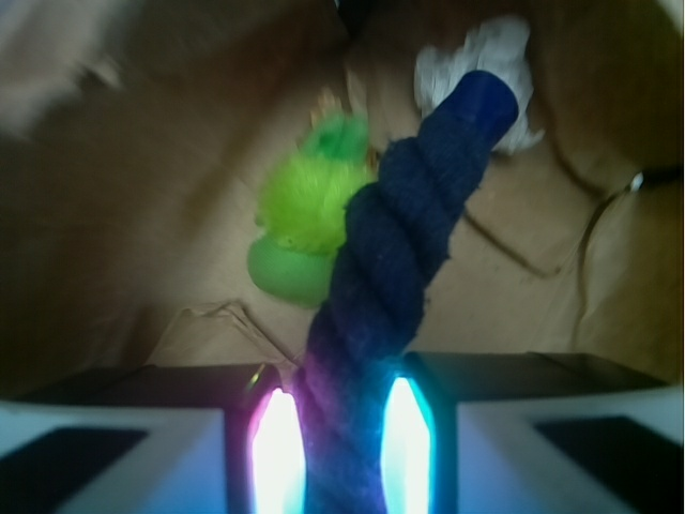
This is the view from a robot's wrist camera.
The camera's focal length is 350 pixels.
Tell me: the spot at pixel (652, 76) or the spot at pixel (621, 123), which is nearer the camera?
the spot at pixel (652, 76)
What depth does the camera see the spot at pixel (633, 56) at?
0.117 metres
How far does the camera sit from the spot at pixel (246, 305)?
0.168 metres
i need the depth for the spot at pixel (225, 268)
0.168 metres
